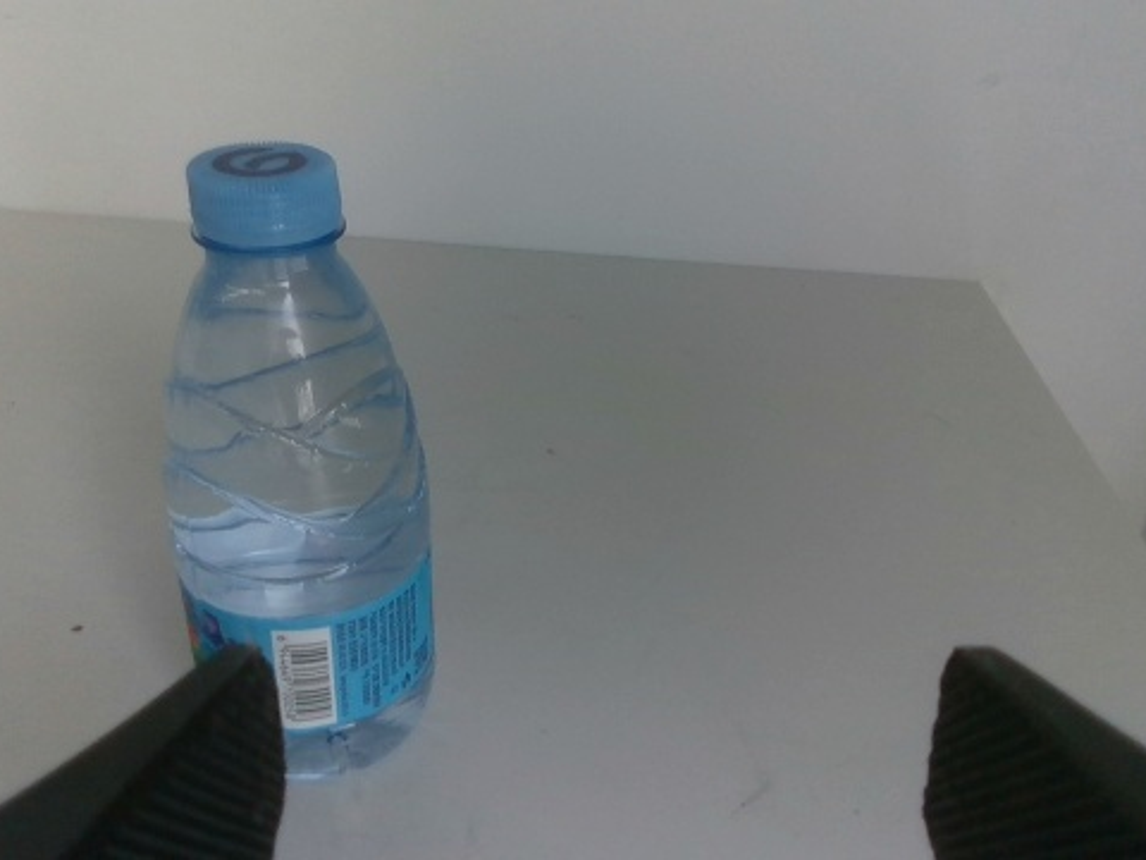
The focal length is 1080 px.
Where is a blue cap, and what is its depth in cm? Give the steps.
Pixel: (266, 206)
Endpoints: (192, 204), (337, 187)
Span in the image = sqrt((337 - 192)**2 + (204 - 187)**2) = 146 px
Physical span ~ 2.9 cm
Distance = focal length * physical span / span in the image = 1080 * 2.9 / 146 = 21.5 cm
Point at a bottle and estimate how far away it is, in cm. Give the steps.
Pixel: (294, 467)
Endpoints: (166, 474), (419, 442)
Span in the image = sqrt((419 - 166)**2 + (474 - 442)**2) = 255 px
Physical span ~ 6.0 cm
Distance = focal length * physical span / span in the image = 1080 * 6.0 / 255 = 25.4 cm
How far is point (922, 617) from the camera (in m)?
0.372
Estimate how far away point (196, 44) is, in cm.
58.8
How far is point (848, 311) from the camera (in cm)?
60.6
